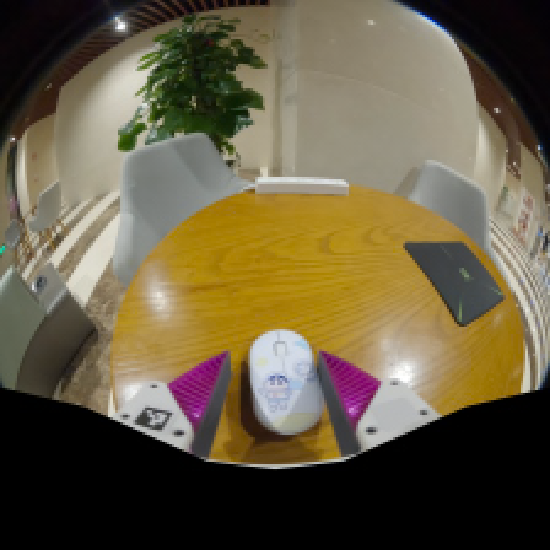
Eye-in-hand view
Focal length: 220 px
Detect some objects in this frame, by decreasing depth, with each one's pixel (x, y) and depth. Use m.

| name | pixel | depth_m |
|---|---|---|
| gray chair | [165, 182] | 0.842 |
| white rectangular box | [266, 185] | 0.488 |

